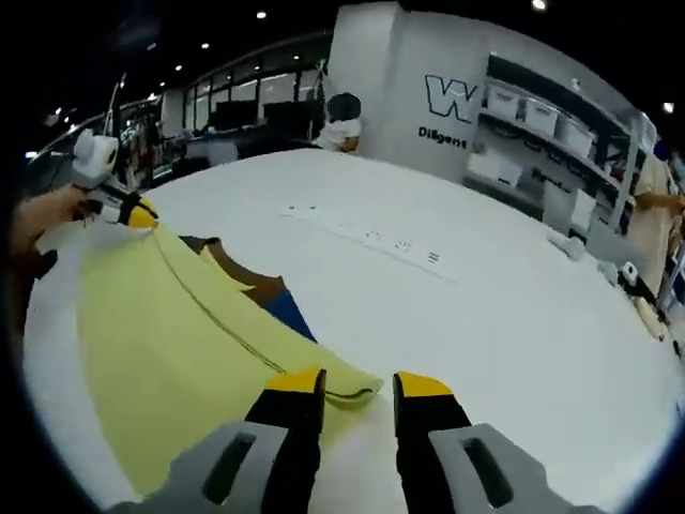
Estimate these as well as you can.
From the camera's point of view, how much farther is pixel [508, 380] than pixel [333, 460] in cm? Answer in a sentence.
The depth of pixel [508, 380] exceeds that of pixel [333, 460] by 4.9 cm.
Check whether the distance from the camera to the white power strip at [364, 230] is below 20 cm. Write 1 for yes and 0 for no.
0
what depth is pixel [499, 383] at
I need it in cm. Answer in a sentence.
The distance between the lens and pixel [499, 383] is 14.1 cm.
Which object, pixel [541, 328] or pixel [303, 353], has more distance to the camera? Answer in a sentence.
In terms of distance to the camera, between pixel [541, 328] and pixel [303, 353] the larger belongs to pixel [541, 328].
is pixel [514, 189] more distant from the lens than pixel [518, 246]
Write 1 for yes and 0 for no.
1
